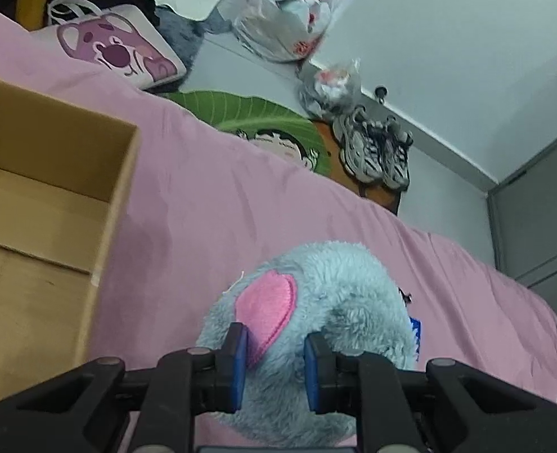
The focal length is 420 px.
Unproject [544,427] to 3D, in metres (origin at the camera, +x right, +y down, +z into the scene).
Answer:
(0.049, 0.036, 0.059)

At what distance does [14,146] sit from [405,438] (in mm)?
318

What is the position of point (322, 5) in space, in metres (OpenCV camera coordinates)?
(0.139, -0.700, 1.198)

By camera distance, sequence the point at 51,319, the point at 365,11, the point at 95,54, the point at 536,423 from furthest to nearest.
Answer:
the point at 365,11 > the point at 95,54 > the point at 51,319 > the point at 536,423

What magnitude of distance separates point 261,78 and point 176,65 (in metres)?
0.33

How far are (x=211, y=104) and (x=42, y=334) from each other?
3.044ft

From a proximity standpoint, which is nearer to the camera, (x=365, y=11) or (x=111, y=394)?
(x=111, y=394)

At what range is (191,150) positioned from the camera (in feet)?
1.26

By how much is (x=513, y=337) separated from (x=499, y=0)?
1045 mm

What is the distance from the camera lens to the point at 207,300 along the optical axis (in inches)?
12.71

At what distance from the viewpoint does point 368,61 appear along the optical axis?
1272mm

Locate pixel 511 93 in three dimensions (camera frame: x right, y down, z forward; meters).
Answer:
(0.792, -0.456, 1.218)

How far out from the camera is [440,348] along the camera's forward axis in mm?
405

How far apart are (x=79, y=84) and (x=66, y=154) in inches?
4.91

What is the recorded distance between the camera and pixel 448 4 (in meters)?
1.06

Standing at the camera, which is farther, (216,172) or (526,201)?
(526,201)

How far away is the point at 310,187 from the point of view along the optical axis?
434mm

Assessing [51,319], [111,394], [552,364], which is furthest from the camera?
[552,364]

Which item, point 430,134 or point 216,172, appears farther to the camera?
point 430,134

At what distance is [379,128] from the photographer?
46.26 inches

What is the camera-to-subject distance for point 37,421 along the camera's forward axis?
0.204 ft

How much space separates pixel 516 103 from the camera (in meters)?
1.24

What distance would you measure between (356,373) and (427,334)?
0.34m
